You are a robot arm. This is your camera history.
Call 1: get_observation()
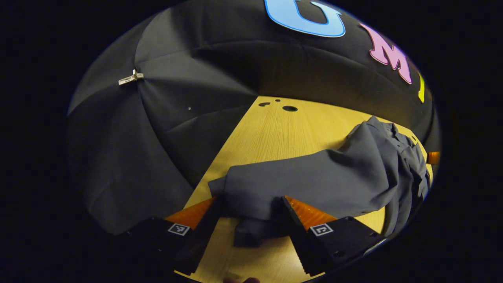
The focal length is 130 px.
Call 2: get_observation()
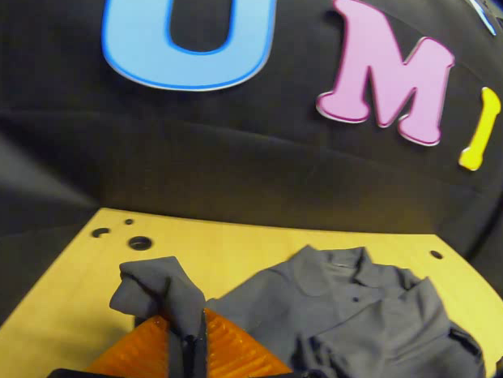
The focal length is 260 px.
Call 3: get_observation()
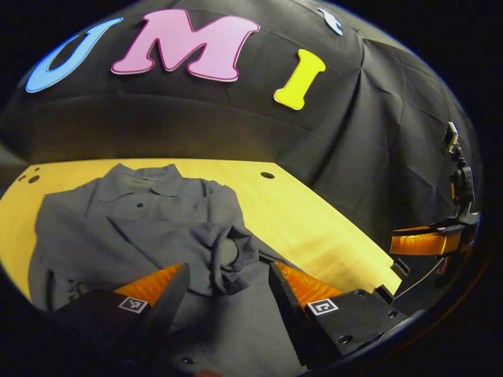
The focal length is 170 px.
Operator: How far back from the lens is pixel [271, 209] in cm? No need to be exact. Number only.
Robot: 43
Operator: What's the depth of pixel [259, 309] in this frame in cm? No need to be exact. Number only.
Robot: 17
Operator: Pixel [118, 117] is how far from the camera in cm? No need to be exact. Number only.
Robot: 32
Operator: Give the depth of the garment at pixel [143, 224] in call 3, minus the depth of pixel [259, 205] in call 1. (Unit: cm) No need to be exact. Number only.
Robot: 10
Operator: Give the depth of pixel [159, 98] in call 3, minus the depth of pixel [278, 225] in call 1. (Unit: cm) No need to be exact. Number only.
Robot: 23
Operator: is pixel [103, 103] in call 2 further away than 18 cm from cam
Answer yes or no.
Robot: yes
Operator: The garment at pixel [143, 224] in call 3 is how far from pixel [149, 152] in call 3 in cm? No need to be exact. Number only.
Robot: 35
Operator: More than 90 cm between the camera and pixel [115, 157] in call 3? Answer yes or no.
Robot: no
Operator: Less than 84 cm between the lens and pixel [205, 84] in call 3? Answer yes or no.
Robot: yes
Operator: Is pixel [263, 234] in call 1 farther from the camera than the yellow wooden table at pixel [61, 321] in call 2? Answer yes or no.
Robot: no
